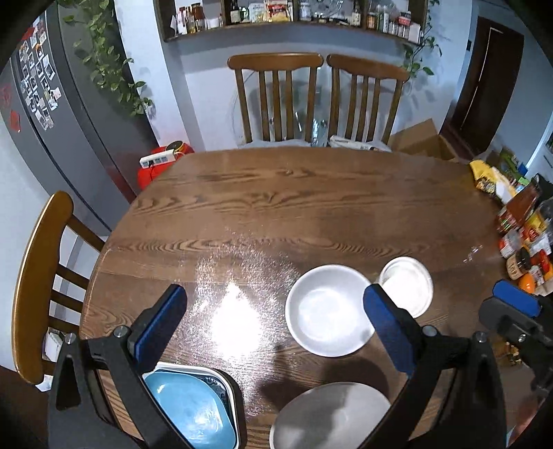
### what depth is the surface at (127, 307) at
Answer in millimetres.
Close to 276 millimeters.

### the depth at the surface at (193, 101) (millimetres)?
Approximately 1075 millimeters.

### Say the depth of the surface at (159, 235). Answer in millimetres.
It's about 355 millimeters away.

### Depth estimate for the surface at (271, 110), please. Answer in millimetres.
About 997 millimeters from the camera.

